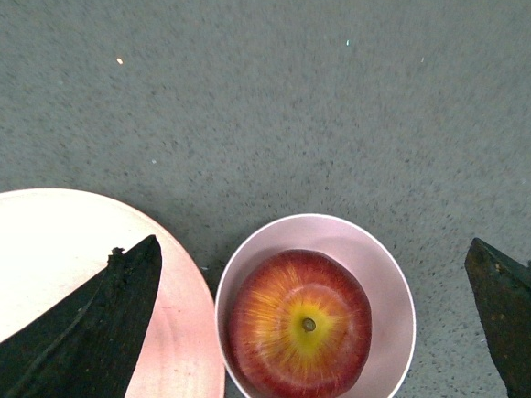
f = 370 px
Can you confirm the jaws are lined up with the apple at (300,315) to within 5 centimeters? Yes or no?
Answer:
No.
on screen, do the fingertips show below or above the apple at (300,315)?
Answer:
Above.
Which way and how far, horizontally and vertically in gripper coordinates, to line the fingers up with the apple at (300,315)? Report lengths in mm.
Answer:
Right: 2 millimeters, down: 83 millimeters.
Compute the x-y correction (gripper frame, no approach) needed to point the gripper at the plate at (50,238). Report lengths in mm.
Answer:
Left: 159 millimeters, down: 83 millimeters.
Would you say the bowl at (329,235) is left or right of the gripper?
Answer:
Right.
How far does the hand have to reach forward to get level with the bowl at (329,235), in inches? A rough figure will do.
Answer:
About 5 inches.
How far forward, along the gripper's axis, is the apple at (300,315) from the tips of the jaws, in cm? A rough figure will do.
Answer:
About 5 centimeters.
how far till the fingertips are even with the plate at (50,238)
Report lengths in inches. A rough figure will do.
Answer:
About 4 inches.
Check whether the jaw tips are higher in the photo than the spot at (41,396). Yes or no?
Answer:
Yes.
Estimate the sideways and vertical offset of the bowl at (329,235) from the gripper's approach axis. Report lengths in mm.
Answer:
Right: 25 millimeters, down: 85 millimeters.
